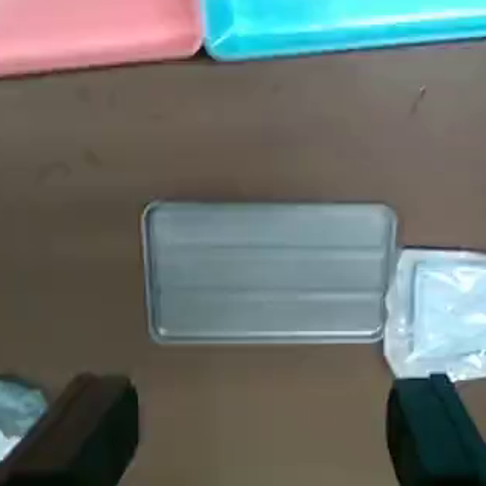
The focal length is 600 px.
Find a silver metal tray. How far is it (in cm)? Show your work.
Position in the image: (247, 273)
Edges: (146, 272), (390, 272)
Size in the image = 390 − 146 = 244 px
Real size ≈ 23.5 cm
Distance from the camera = focal length × real size / size in the image = 600 × 23.5 / 244 = 57.8 cm
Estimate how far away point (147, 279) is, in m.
0.575
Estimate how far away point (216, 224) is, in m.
0.558
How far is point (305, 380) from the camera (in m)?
0.613
